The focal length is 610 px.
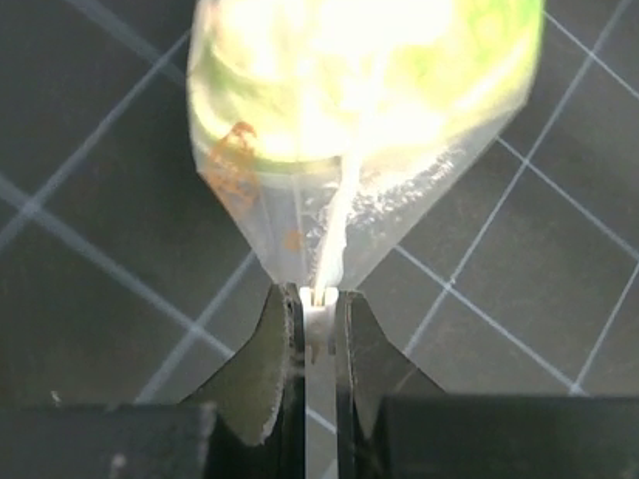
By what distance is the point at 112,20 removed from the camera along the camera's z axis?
0.346 m

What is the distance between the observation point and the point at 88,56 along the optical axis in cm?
34.0

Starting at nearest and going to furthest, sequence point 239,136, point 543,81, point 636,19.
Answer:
1. point 239,136
2. point 543,81
3. point 636,19

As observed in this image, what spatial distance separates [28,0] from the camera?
1.103 ft

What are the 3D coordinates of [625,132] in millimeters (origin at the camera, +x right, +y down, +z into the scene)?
(220, -77, 428)

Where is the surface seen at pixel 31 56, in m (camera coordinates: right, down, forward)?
(-0.157, -0.100, 0.332)

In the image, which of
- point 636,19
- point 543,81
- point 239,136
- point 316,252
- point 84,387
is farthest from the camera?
point 636,19

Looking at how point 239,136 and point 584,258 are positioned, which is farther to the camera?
point 584,258

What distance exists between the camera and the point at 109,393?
12.49 inches

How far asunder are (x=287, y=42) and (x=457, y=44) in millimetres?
49

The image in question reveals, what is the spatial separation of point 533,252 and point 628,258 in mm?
76

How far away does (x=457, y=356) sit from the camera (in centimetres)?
36.9

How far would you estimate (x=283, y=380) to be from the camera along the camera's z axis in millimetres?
87

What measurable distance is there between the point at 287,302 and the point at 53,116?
257 mm

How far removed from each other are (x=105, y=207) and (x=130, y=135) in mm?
43

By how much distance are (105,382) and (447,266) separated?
0.207 metres

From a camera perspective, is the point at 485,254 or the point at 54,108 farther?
the point at 485,254

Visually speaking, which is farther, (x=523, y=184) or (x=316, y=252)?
(x=523, y=184)

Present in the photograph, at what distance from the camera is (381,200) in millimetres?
159

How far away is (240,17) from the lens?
0.181 metres

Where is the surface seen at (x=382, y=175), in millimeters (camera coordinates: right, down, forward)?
(17, -17, 160)

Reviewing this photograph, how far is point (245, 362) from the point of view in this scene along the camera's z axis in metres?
0.096

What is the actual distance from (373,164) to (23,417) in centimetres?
13.2
